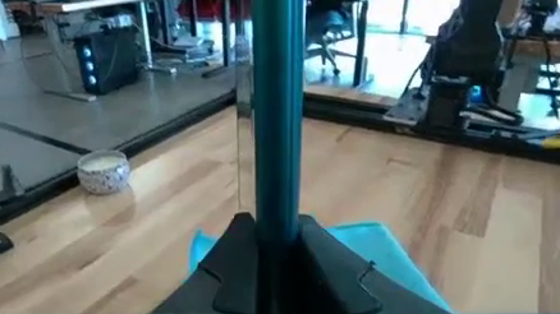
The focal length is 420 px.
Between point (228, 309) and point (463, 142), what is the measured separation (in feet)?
2.208

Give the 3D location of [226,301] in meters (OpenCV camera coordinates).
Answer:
(-0.008, 0.022, 0.061)

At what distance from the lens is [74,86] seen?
3.748 m

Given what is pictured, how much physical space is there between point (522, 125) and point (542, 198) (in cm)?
19.0

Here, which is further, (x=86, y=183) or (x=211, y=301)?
(x=86, y=183)

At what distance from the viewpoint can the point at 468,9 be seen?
21.94 inches

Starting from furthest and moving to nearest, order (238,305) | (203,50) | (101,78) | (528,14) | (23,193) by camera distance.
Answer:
(203,50)
(101,78)
(528,14)
(23,193)
(238,305)

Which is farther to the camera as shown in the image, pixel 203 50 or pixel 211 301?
pixel 203 50

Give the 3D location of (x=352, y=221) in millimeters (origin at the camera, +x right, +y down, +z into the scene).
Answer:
(81, 74, 482)

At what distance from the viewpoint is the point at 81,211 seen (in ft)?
1.589

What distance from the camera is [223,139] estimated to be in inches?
26.89

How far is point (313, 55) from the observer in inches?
152.35

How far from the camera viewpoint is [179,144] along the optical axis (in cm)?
66.5

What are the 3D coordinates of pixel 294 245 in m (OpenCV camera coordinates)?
(0.003, 0.019, 0.090)

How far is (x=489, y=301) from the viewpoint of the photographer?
0.377 m

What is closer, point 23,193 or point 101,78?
point 23,193

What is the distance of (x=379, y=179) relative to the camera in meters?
0.575

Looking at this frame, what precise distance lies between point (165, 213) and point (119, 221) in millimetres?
54

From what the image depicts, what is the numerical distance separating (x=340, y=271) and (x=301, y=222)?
24 mm

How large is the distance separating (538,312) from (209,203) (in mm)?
344

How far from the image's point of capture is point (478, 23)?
1.847 ft

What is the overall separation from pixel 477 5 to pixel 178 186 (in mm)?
447

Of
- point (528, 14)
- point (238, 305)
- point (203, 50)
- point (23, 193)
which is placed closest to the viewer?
point (238, 305)
